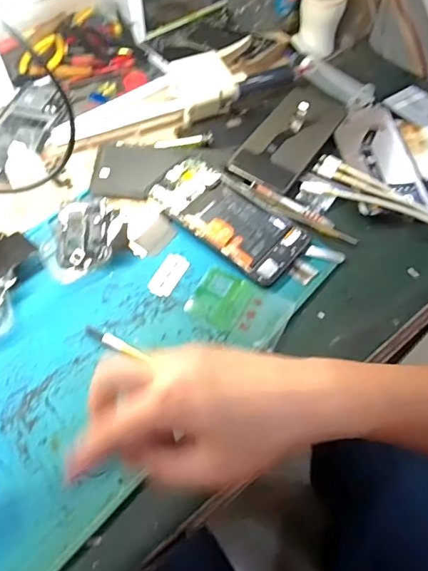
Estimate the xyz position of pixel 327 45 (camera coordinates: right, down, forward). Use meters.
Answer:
(0.151, -0.319, 0.597)

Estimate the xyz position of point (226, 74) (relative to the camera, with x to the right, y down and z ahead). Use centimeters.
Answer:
(1.5, -24.8, 52.4)

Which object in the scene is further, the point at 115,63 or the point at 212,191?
the point at 115,63

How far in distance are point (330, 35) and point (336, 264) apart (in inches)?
13.45

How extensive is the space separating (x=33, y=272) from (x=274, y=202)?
24.6 cm

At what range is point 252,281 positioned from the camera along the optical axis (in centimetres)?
43.4

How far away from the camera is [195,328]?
411 millimetres

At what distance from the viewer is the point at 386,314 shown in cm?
42.7

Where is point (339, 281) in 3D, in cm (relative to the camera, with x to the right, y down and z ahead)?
(11.5, -0.5, 44.1)

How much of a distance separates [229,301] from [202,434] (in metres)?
0.174

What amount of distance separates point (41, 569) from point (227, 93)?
0.474 meters

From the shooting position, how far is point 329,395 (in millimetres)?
271

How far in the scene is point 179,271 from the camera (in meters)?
0.441

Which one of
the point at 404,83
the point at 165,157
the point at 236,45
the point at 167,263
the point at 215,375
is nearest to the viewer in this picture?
the point at 215,375

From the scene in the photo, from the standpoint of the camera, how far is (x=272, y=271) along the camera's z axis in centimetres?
43.2

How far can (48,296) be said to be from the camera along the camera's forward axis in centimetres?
42.0

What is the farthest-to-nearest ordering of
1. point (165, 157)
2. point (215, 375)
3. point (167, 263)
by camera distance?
point (165, 157), point (167, 263), point (215, 375)

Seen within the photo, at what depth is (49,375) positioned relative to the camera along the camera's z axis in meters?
0.389

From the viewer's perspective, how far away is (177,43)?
0.616 metres

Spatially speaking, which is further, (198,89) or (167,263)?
(198,89)

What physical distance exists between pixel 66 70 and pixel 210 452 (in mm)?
498

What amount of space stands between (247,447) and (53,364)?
199mm
